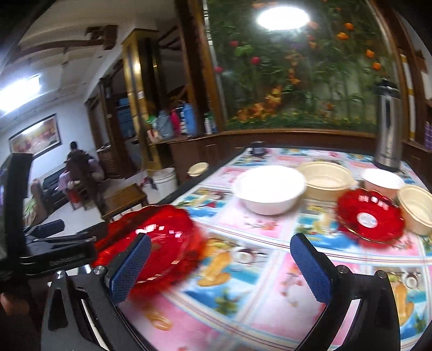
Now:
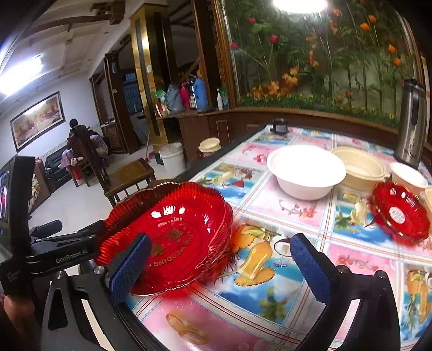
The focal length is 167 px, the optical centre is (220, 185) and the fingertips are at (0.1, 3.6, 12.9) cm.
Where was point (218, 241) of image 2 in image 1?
[186, 252]
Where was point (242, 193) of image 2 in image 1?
[213, 212]
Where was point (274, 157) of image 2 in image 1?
[241, 179]
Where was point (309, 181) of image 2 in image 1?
[269, 197]
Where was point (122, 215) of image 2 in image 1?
[115, 231]
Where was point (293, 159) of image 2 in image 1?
[259, 179]
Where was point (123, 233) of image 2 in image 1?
[114, 247]
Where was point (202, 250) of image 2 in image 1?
[174, 258]
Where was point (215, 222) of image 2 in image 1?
[185, 237]
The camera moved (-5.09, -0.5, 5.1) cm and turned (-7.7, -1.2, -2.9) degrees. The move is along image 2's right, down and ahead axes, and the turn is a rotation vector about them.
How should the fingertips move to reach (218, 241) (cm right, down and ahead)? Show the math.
Same point in image 1: (186, 252)
Lens distortion: too large to triangulate
Estimated depth ~ 18.5 cm
Right of the camera ~ -0.2 cm
Down from the camera ~ 6.5 cm
From the fingertips = (right, down, depth) - fingertips = (-0.2, 6.5, 18.5) - (0.1, 3.6, 12.9) = (-0.3, 2.9, 5.6) cm
Between the fingers? no
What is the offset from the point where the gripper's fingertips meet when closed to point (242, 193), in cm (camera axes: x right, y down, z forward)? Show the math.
Same point in image 1: (213, 212)
Lens distortion: small
With the camera's turn undone = (213, 212) rotated by (7.7, 1.2, 2.9) degrees = (216, 189)
Shift in x = 216 - 242 = -26 px
Pixels from centre = 216 - 220 = -4 px
Depth = (focal length * move right - pixels from centre * move ahead) / shift = (167 * (-5.09) - (-4) * 5.1) / (-26) = (-850.03 - (-20.4)) / (-26) = -829.63 / (-26) = 31.9 cm
Right of the camera = (x - centre x) * depth / focal length = (242 - 220) * 31.9 / 167 = 4.2 cm
Down from the camera = (y - centre y) * depth / focal length = (193 - 185) * 31.9 / 167 = 1.5 cm
From the fingertips = (right, down, depth) - fingertips = (4.2, 1.5, 31.9) - (0.1, 3.6, 12.9) = (4.1, -2.1, 19.0) cm
Between the fingers? no
